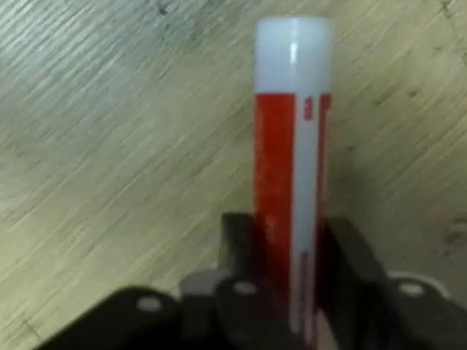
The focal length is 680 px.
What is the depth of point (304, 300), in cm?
15.9
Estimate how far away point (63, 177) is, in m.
0.306
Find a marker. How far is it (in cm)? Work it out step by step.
Location: (292, 46)
Endpoints: (254, 178), (322, 182)
Apparent span = √((322 − 254)² + (182 − 178)²) = 68 px
Actual span ≈ 1.6 cm
Depth = focal length × actual span ÷ apparent span = 680 × 1.6 ÷ 68 = 16.0 cm
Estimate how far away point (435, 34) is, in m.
0.287
